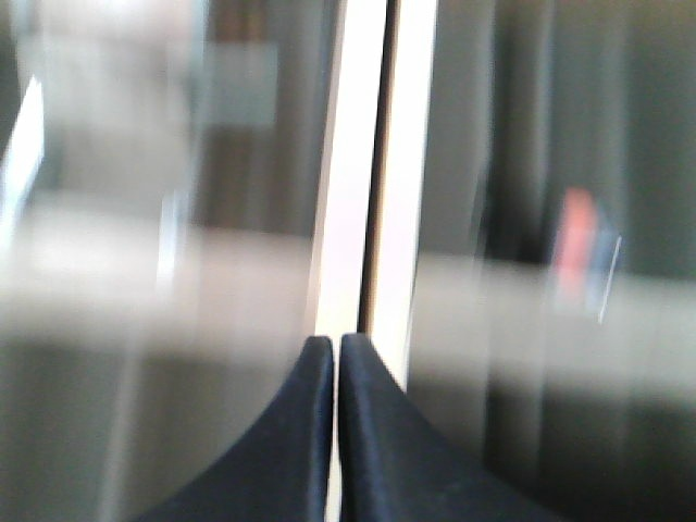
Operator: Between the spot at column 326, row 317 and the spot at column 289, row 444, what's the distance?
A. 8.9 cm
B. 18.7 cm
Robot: B
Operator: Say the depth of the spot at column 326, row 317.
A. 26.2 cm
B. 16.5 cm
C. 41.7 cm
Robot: A
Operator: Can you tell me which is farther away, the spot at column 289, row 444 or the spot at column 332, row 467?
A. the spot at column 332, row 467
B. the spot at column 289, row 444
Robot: A
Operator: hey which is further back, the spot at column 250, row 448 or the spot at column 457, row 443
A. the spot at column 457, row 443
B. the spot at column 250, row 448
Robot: A
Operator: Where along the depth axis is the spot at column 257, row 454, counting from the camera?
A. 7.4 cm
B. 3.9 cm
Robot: A
